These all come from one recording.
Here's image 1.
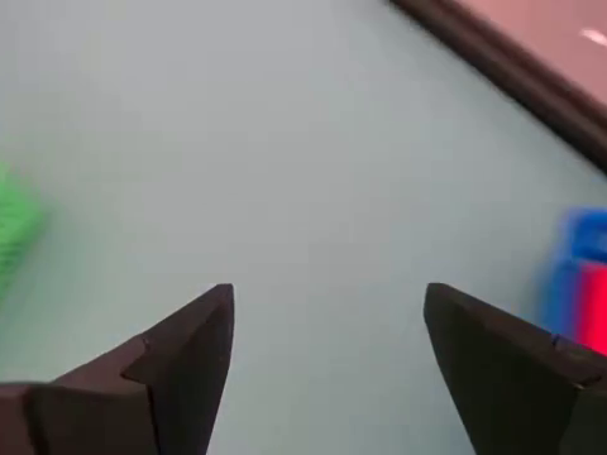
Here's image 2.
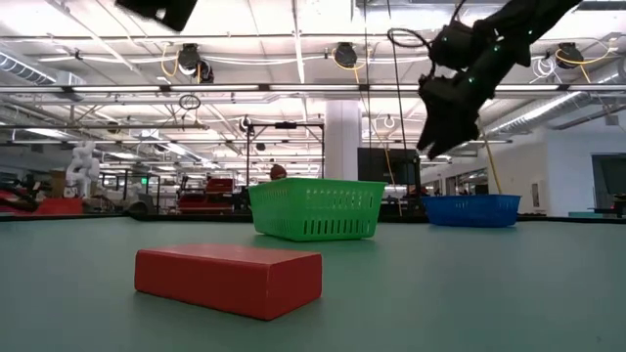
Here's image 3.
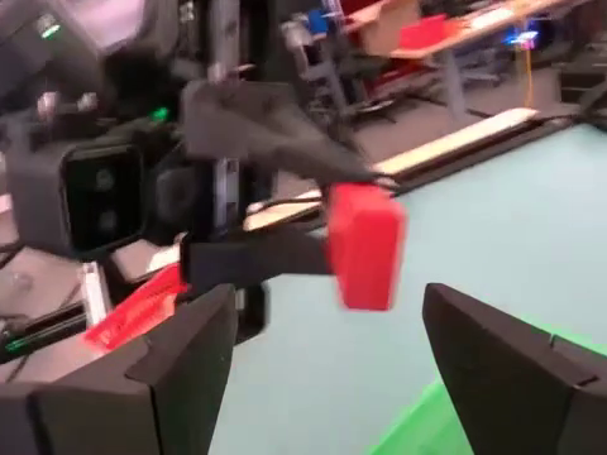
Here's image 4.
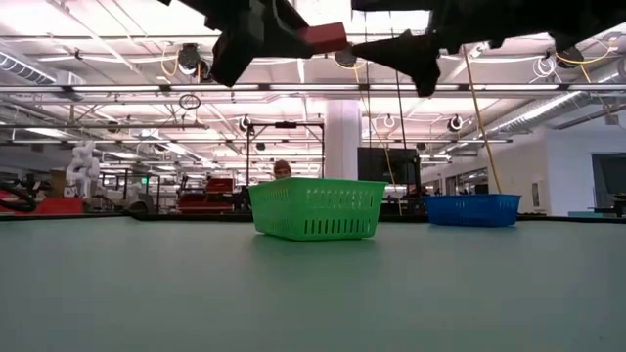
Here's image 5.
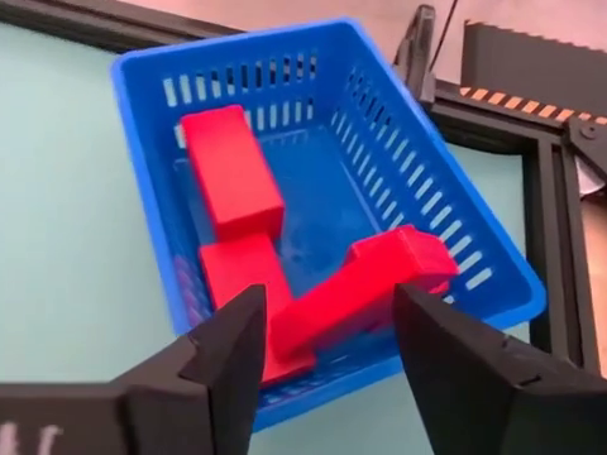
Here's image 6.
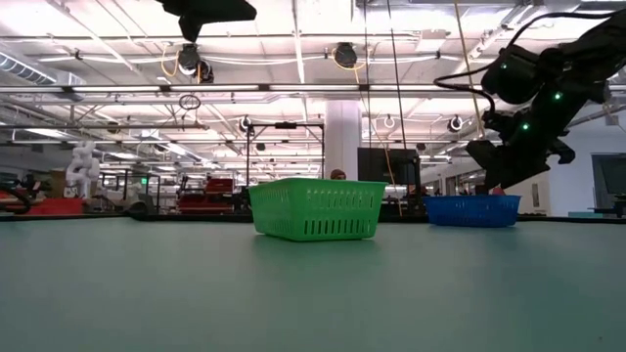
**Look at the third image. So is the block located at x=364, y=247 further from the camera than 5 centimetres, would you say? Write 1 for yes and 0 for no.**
1

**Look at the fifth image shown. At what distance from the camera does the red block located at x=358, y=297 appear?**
Looks like 12.0 centimetres.

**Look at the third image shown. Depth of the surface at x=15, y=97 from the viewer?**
That's 19.7 centimetres.

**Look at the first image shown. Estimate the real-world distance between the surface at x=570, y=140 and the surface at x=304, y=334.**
About 18.5 centimetres apart.

